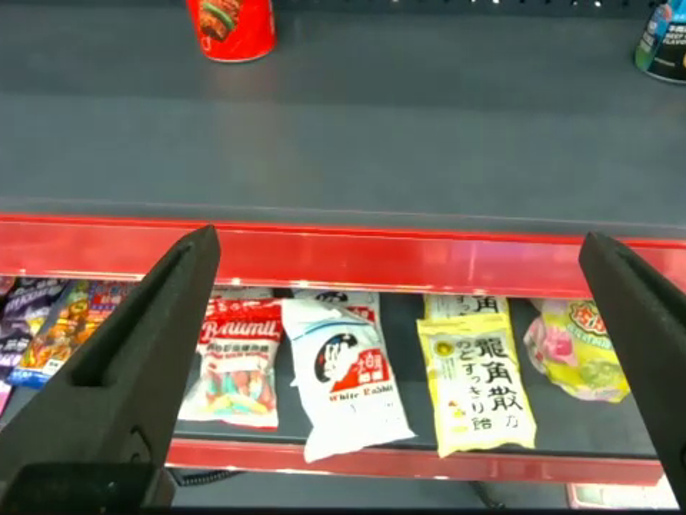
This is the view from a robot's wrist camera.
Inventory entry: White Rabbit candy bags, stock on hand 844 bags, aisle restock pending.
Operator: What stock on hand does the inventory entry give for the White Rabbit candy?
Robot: 844 bags
Operator: I'd like to know which is nearer the camera: the surface at x=453, y=392 or the surface at x=327, y=99. Answer in JSON.
Robot: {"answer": "surface at x=327, y=99"}
Operator: what is distance of the surface at x=523, y=149 to the camera
Measure in centimetres. Answer in JSON.
Robot: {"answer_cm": 30.1}
Operator: In three-dimensional space, how far apart are the shelf located at x=383, y=143 and the surface at x=475, y=326? Measure in centimetres. Answer in JSON.
Robot: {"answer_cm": 37.3}
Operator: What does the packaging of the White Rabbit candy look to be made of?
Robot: Thin, flexible plastic
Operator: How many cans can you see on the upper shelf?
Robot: Two
Operator: How far from the camera would you say the shelf located at x=383, y=143 is? Measure in centimetres. Answer in JSON.
Robot: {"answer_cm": 30.7}
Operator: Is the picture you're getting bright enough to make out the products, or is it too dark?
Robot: Bright enough
